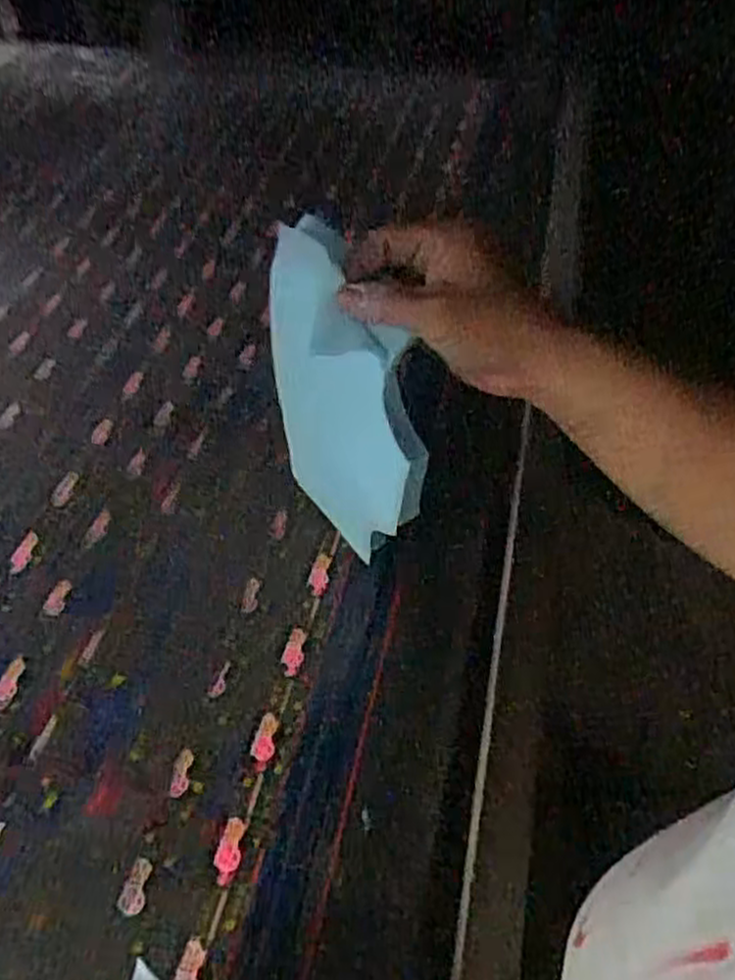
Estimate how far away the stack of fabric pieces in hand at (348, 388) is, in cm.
56.2
